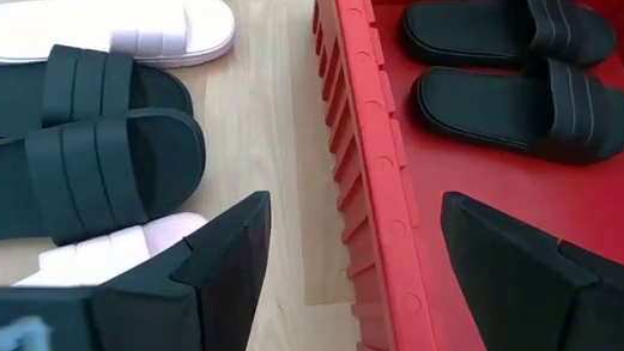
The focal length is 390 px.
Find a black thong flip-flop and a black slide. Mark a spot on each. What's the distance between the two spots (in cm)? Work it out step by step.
Black thong flip-flop: at (520, 24), depth ~ 45.6 cm
Black slide: at (70, 183), depth ~ 28.0 cm
Offset across the image ~ 45.3 cm
Depth offset = 45.6 - 28.0 = 17.6 cm
Total distance = sqrt(offset across the image**2 + depth offset**2) = sqrt(45.3**2 + 17.6**2) = 48.6 cm
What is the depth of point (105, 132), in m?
0.286
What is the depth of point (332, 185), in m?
0.395
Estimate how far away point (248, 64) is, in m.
0.441
